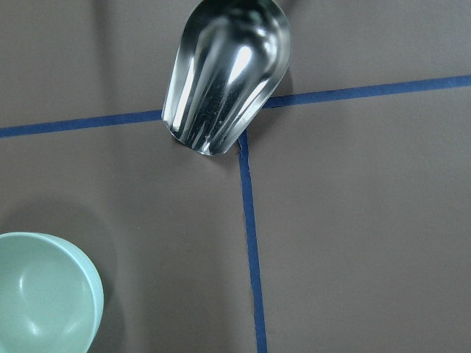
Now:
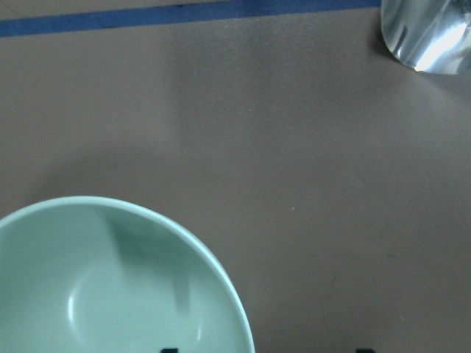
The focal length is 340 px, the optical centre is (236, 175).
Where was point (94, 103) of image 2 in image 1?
[29, 175]
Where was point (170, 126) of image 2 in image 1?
[71, 186]
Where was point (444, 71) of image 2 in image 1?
[206, 154]
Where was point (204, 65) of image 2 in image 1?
[87, 152]
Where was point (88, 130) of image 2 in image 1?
[27, 190]
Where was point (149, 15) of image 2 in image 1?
[56, 125]
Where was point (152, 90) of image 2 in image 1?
[60, 167]
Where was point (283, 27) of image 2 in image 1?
[128, 130]
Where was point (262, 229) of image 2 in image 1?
[123, 240]
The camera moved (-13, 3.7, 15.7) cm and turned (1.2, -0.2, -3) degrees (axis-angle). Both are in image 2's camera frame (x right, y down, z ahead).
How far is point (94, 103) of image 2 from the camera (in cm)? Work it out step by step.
Match in image 1: (29, 175)
Lens distortion: small
Without the rotation = (29, 175) rotated by (-1.2, 0.2, 3) degrees = (31, 171)
Disparity in y = 171 - 103 = 68 px
Pixels from centre = 171 - 175 = -4 px
Depth = (focal length × move down - pixels from centre × move ahead) / disparity = (340 × 3.7 - (-4) × 15.7) / 68 = (1258 - (-62.8)) / 68 = 1320.8 / 68 = 19.4 cm
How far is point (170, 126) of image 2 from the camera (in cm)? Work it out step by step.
Match in image 1: (71, 186)
Lens distortion: small
Without the rotation = (71, 186) rotated by (-1.2, 0.2, 3) degrees = (72, 184)
Disparity in x = 72 - 170 = -98 px
Pixels from centre = 72 - 236 = -164 px
Depth = (focal length × move right - pixels from centre × move ahead) / disparity = (340 × (-13) - (-164) × 15.7) / (-98) = (-4420 - (-2574.8)) / (-98) = -1845.2 / (-98) = 18.8 cm
